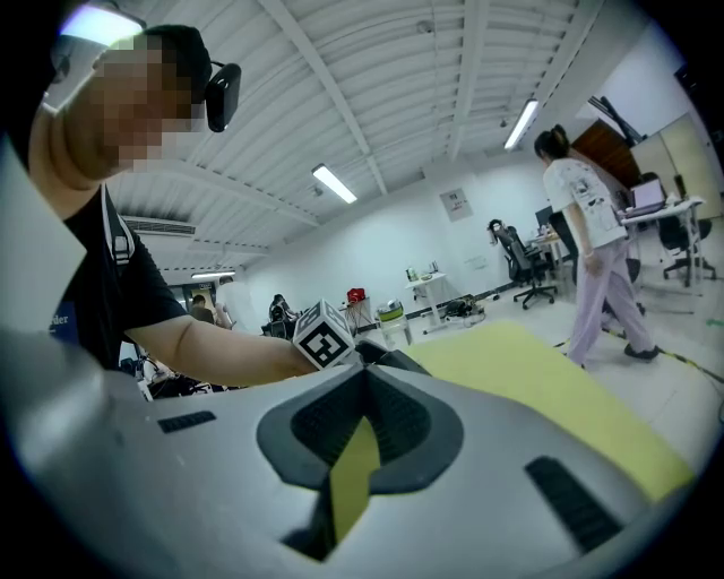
### Find the distance between the surface at x=213, y=245 and the surface at x=466, y=154.
5.88 m.

### Is the gap between the camera and the surface at x=419, y=293 smaller than 2 m?
Nope.

### Is the surface at x=279, y=204 less than 1.9 m out from the lens?
Nope.

### Give me the range from the camera to the surface at x=466, y=154.
2.76 m.

### So how far is the surface at x=419, y=293 from the surface at x=402, y=205?
1.90 m.

### What's the depth to the surface at x=213, y=245?
3.03 m.

